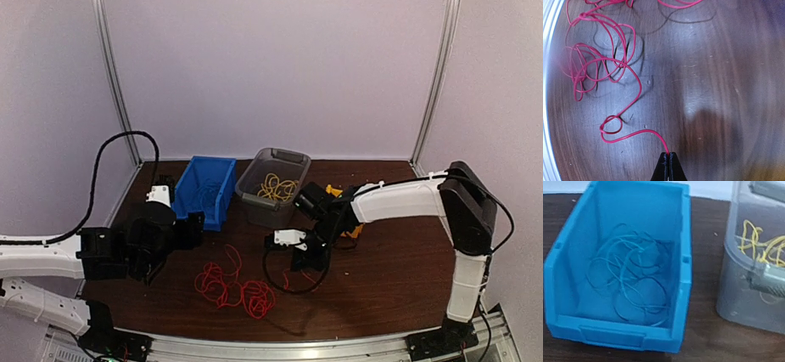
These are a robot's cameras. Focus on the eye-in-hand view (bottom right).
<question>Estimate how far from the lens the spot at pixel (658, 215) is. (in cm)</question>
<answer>41.7</answer>
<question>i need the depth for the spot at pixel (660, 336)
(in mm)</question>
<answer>269</answer>
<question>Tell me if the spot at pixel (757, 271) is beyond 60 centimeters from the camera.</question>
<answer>no</answer>
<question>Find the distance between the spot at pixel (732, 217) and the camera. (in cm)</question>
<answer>30.3</answer>
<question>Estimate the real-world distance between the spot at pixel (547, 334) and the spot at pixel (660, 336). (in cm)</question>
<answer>15.8</answer>
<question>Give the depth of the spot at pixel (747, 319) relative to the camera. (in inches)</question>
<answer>13.2</answer>
